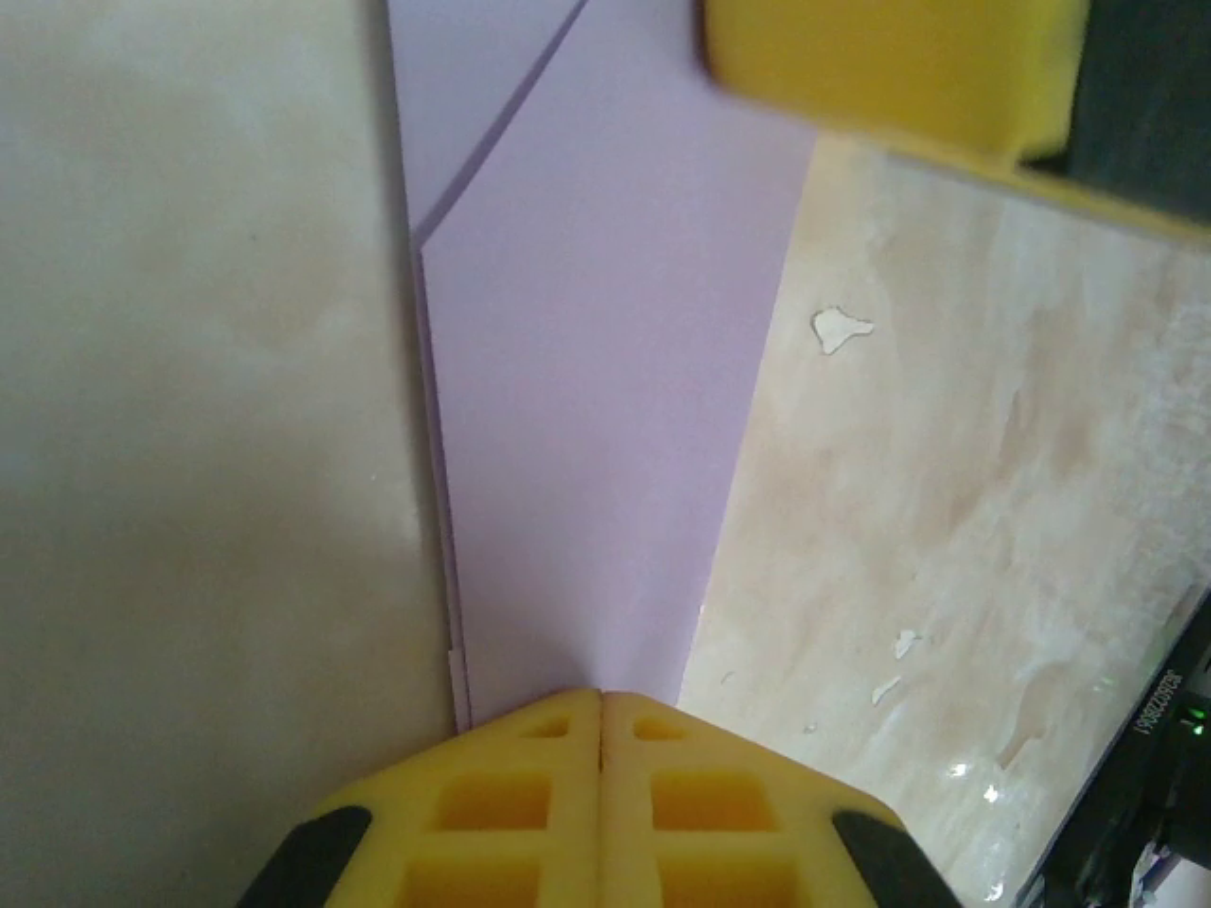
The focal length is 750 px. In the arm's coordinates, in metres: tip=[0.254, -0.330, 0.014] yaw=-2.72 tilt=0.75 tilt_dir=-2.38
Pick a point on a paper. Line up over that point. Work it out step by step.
Paper: at (587, 379)
Where the gripper would land: (588, 724)
Gap right in the picture ≈ -0.002 m
Gap up in the picture ≈ 0.045 m
Picture right, in the arm's axes = (cos(yaw), sin(yaw)) = (cos(-2.72), sin(-2.72)) = (-0.912, -0.409)
Picture up, in the arm's axes = (-sin(yaw), cos(yaw)) = (0.409, -0.912)
Move = gap right × picture right + gap up × picture up = -0.002 × (-0.912, -0.409) + 0.045 × (0.409, -0.912) = (0.020, -0.040) m
Target = tip + move = (0.254, -0.330) + (0.020, -0.040) = (0.274, -0.370) m
Length of the move = √(0.020² + (-0.040)²) = 0.045 m
Lined up before moving (within 0.02 m)? 0.045 ≥ 0.02, so no
